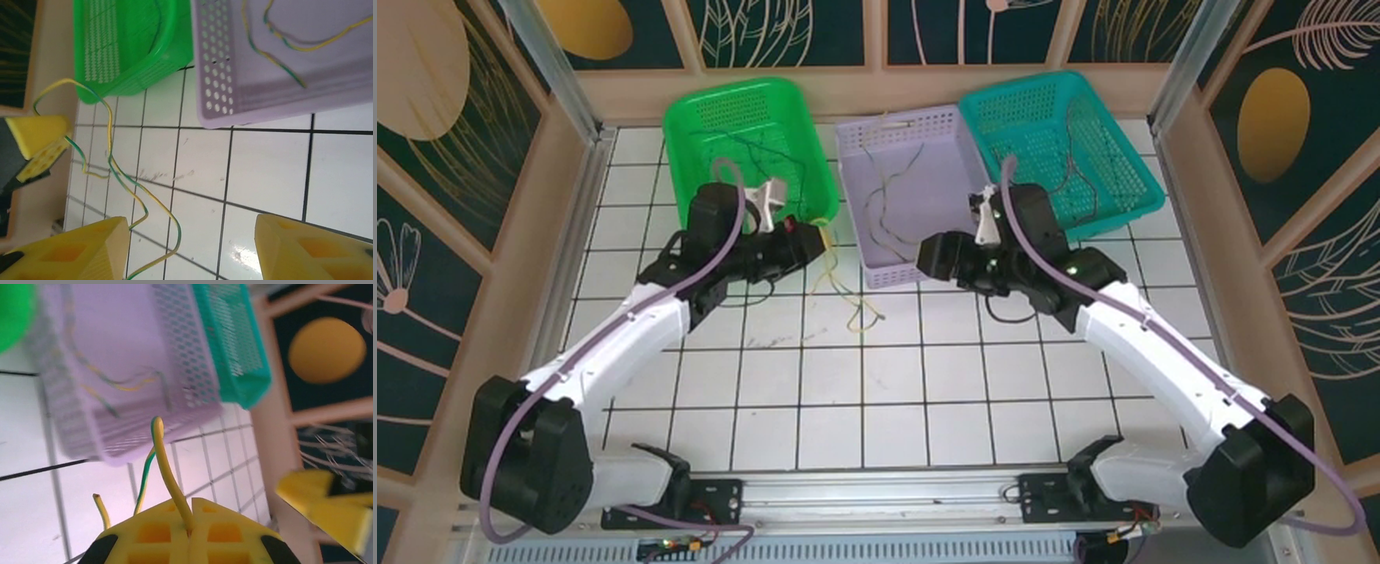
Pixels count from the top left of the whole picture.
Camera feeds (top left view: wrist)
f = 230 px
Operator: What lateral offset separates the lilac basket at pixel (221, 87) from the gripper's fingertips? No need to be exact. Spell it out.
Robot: Right by four centimetres
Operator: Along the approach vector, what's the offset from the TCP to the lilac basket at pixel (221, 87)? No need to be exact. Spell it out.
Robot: Twenty-two centimetres
